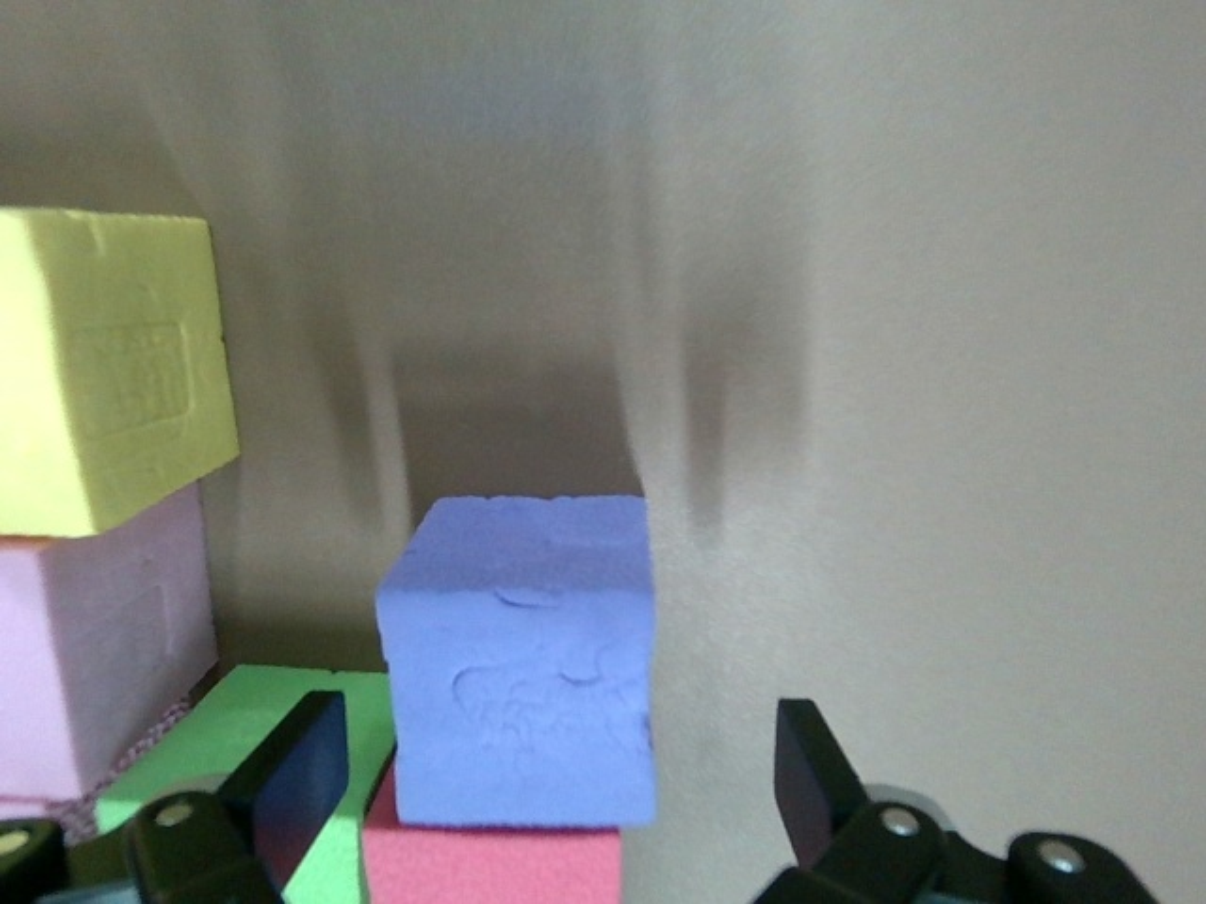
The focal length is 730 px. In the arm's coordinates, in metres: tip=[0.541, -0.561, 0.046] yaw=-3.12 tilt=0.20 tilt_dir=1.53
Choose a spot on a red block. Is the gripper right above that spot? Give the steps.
Red block: pixel (490, 863)
Going straight down, the gripper lands at: (563, 736)
Error right in the image ≈ -0.015 m
Error up in the image ≈ -0.023 m
Image right, in the arm's axes = (cos(yaw), sin(yaw)) = (cos(-3.12), sin(-3.12)) = (-1.000, -0.022)
Image up, in the arm's axes = (-sin(yaw), cos(yaw)) = (0.022, -1.000)
Move = error right × image right + error up × image up = -0.015 × (-1.000, -0.022) + (-0.023) × (0.022, -1.000) = (0.014, 0.023) m
New position = tip + move = (0.541, -0.561) + (0.014, 0.023) = (0.555, -0.538) m
Distance to move = √(0.014² + 0.023²) = 0.027 m
Lined up (within 0.02 m)? 0.027 ≥ 0.02, so no
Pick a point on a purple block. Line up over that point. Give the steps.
Purple block: pixel (519, 660)
Going straight down, the gripper lands at: (563, 736)
Error right in the image ≈ -0.006 m
Error up in the image ≈ 0.030 m
Image right, in the arm's axes = (cos(yaw), sin(yaw)) = (cos(-3.12), sin(-3.12)) = (-1.000, -0.022)
Image up, in the arm's axes = (-sin(yaw), cos(yaw)) = (0.022, -1.000)
Move = error right × image right + error up × image up = -0.006 × (-1.000, -0.022) + 0.030 × (0.022, -1.000) = (0.007, -0.030) m
New position = tip + move = (0.541, -0.561) + (0.007, -0.030) = (0.548, -0.591) m
Distance to move = √(0.007² + (-0.030)²) = 0.031 m
Lined up already (within 0.02 m)? 0.031 ≥ 0.02, so no
